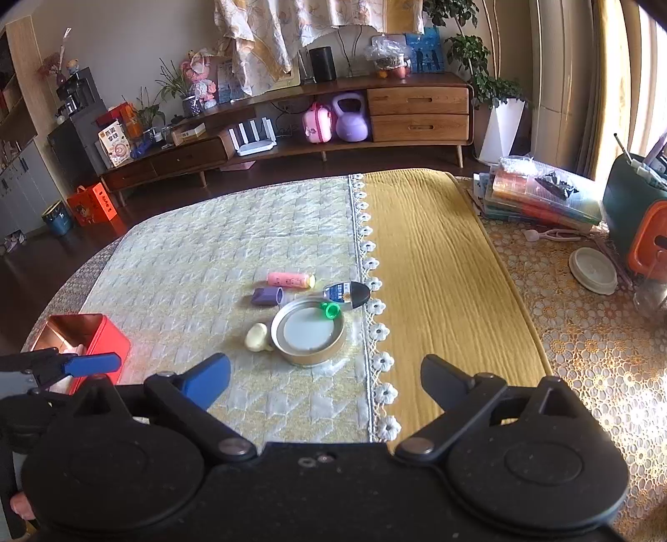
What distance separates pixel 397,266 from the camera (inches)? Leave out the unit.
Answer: 14.9
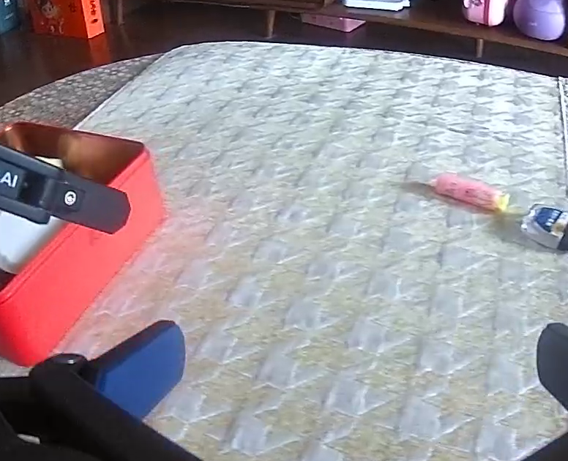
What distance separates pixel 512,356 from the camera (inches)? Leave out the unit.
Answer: 11.8
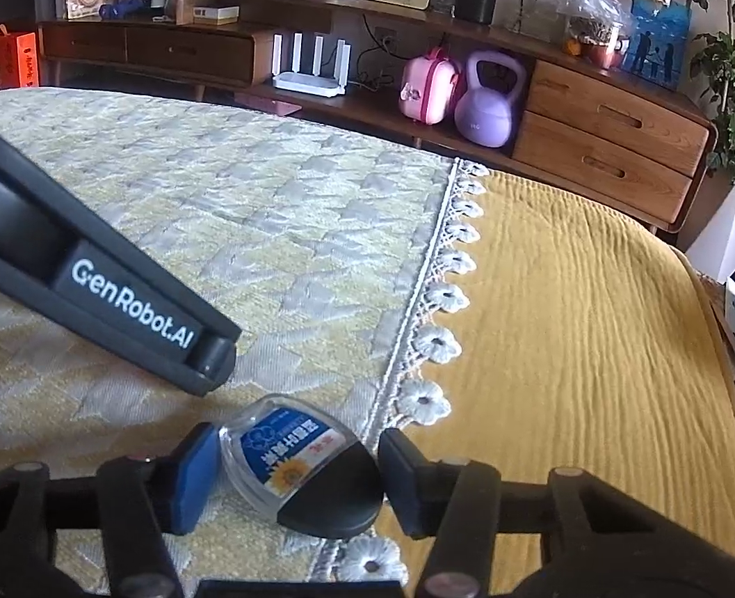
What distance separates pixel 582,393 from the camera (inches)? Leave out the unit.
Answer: 8.3
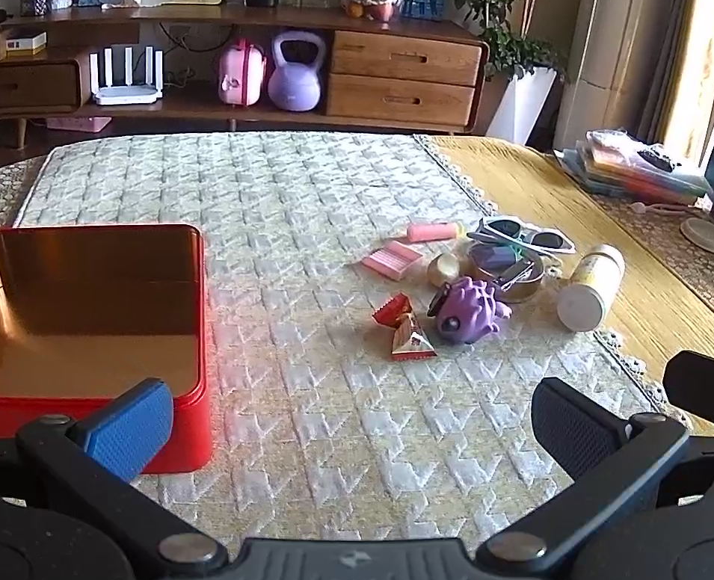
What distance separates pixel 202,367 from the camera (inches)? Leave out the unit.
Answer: 11.5
